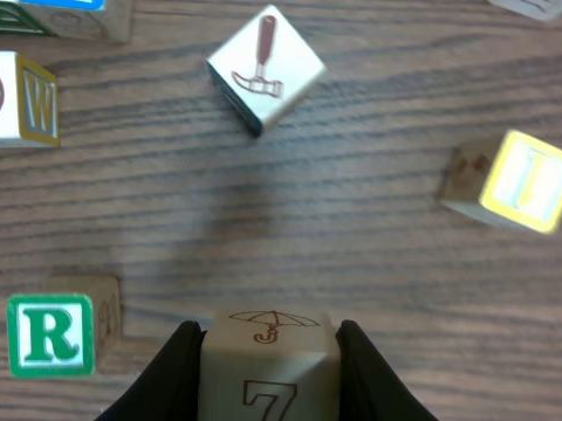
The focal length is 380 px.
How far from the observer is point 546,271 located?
177 millimetres

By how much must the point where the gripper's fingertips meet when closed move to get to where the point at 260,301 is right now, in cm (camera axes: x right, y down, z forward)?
(-0.2, 0.5, 7.0)

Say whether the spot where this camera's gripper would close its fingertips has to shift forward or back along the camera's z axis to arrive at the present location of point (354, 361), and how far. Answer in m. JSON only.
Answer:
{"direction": "back", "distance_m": 0.021}

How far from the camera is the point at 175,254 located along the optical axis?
161 millimetres

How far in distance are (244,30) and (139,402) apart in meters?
0.117

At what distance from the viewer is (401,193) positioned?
0.169 metres

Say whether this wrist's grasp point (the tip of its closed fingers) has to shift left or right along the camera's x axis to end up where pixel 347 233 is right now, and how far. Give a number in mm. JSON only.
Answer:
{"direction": "right", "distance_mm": 35}

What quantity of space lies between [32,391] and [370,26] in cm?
21.5

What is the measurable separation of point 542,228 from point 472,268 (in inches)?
1.46

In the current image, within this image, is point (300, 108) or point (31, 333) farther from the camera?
point (300, 108)

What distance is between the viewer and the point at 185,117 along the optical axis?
0.158 m

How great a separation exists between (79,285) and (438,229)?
0.151m

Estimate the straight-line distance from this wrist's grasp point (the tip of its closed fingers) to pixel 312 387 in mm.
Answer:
22

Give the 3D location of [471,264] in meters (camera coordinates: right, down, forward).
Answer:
(0.084, 0.024, 0.173)

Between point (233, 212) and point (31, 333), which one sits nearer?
point (31, 333)

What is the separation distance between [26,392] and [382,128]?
0.632 feet

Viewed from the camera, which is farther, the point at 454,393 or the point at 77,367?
the point at 454,393

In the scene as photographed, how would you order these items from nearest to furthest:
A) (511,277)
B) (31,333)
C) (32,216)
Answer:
(31,333) < (32,216) < (511,277)

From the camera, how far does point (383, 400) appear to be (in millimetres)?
62

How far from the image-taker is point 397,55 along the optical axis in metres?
0.166

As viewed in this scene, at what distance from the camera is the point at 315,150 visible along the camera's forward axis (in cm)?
16.4

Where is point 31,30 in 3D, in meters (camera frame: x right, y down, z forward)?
(-0.100, -0.072, 0.146)

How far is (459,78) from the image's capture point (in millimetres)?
169

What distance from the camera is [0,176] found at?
0.152 m

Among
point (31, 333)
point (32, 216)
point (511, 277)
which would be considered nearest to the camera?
point (31, 333)

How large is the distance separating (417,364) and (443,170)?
8.7 centimetres

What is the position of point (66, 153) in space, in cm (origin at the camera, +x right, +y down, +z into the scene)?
(-9.1, -2.4, 15.5)
